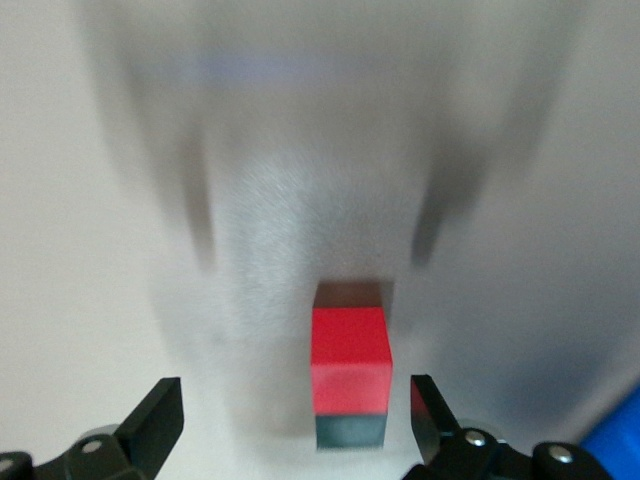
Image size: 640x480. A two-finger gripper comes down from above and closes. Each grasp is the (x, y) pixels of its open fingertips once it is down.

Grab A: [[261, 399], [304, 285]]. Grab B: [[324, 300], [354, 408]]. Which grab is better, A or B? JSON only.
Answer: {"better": "B", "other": "slips"}

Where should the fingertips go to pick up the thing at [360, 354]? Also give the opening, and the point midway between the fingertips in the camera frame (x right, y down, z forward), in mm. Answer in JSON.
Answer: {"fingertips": [[289, 362], [401, 358]], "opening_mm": 57, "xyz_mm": [12, 61, 198]}

